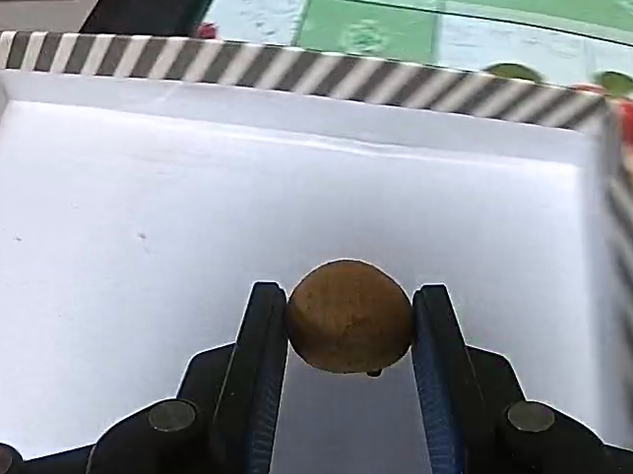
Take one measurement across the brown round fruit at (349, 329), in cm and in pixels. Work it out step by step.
Real span ≈ 2.2 cm
Edges: (348, 373), (351, 260)
Span in pixels = √((351 − 348)² + (373 − 260)²) = 113 px
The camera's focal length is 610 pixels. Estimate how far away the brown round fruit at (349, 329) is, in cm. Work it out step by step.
Depth = focal length × real span ÷ span in pixels = 610 × 2.2 ÷ 113 = 11.9 cm
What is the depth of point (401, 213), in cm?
19.7
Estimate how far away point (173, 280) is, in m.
0.179
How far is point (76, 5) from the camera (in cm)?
136.5
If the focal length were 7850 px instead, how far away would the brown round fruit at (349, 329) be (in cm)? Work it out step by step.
Depth = focal length × real span ÷ span in pixels = 7850 × 2.2 ÷ 113 = 152.8 cm
